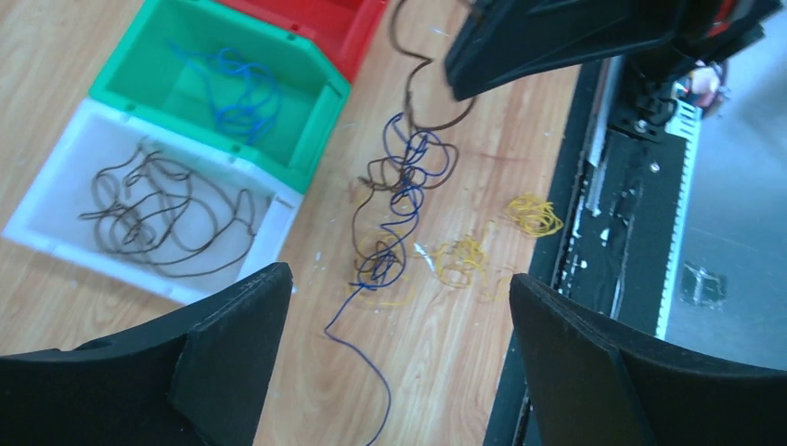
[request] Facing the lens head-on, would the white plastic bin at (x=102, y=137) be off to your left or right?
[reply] right
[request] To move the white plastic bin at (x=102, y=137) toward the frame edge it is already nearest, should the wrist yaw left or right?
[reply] right
